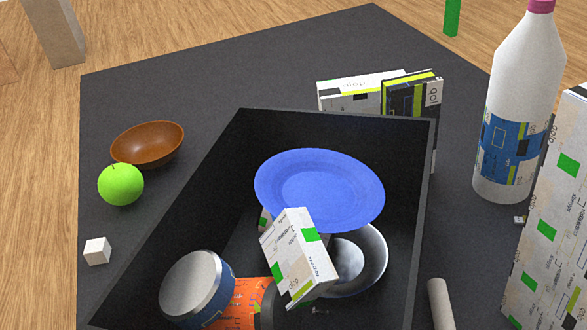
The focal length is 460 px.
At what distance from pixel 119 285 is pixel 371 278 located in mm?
321

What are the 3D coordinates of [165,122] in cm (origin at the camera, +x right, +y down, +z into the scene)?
(-26.5, -8.8, 95.4)

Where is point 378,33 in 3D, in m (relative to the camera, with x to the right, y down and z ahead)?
(0.235, -0.363, 1.274)

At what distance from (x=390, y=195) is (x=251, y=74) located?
0.572 metres

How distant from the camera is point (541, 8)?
562 millimetres

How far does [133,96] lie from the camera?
3.759 ft

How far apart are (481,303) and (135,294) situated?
1.405 ft

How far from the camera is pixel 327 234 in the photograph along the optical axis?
62.7cm

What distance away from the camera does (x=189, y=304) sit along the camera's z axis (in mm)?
482

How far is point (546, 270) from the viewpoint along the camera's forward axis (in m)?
0.481

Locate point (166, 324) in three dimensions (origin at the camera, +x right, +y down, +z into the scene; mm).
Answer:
(-158, 198, 573)

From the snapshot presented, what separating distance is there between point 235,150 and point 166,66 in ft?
2.135

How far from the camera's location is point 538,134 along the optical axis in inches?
25.47

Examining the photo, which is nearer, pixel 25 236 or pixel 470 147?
pixel 470 147

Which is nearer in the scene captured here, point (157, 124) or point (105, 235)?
point (105, 235)

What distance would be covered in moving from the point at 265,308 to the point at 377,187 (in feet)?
0.722

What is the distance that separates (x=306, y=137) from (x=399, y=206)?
7.49 inches

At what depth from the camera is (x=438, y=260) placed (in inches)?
25.88

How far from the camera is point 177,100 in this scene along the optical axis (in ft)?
3.626

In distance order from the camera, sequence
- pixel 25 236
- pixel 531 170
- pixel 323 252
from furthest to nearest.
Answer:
pixel 25 236 → pixel 531 170 → pixel 323 252

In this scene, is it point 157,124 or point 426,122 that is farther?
point 157,124

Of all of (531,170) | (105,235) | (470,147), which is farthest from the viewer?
(470,147)

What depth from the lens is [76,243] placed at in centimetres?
162.0
